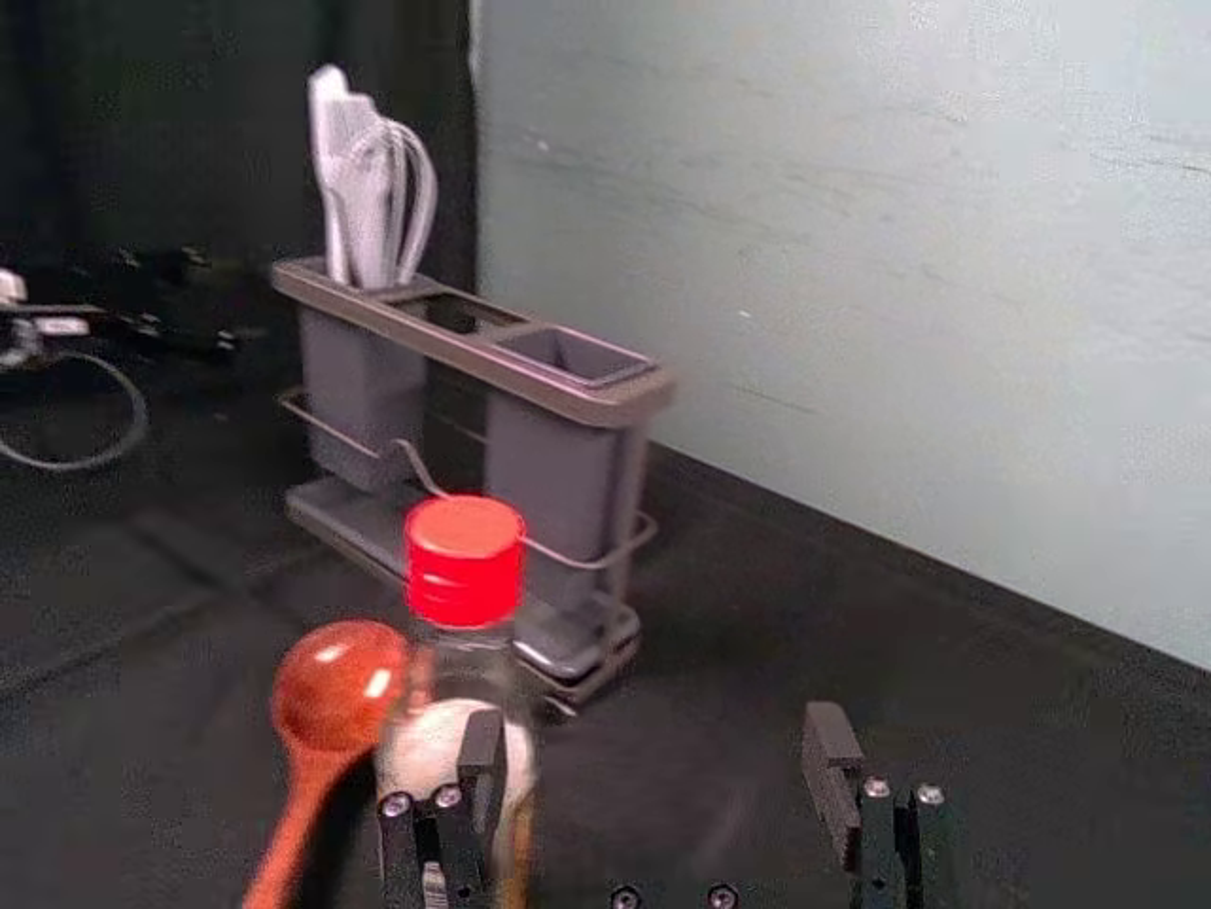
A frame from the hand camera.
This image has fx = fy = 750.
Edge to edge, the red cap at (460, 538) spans 2.7 cm.
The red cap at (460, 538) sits 18.0 cm from the camera.
